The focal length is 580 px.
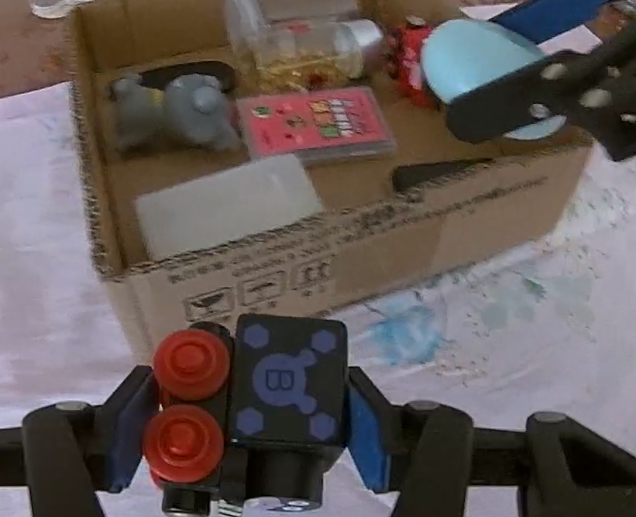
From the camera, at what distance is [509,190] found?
265mm

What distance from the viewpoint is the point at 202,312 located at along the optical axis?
243 millimetres

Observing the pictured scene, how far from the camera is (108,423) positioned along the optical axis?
103mm

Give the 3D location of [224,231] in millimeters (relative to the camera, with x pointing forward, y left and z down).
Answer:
(251, 41, -12)

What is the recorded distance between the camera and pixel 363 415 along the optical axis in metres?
0.120

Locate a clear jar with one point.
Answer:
(300, 39)

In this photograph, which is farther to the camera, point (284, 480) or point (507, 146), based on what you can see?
point (507, 146)

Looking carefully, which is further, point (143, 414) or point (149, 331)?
point (149, 331)

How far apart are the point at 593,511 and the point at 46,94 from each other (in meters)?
0.422

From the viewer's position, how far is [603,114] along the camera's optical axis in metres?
0.127

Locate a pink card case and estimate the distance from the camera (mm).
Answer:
(313, 117), 337 mm

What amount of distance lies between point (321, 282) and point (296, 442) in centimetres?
13.8

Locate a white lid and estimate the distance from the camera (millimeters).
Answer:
(227, 209), 258 millimeters

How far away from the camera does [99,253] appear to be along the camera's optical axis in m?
0.211

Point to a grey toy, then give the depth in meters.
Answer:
[173,108], 0.304 meters

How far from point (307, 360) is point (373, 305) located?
161mm

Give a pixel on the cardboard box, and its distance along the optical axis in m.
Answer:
(332, 249), 0.244 m

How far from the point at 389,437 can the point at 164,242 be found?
166 mm

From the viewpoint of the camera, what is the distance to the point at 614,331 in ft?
0.969

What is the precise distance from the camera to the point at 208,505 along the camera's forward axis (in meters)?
0.129

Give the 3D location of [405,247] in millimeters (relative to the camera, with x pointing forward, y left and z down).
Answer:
(266, -41, -5)
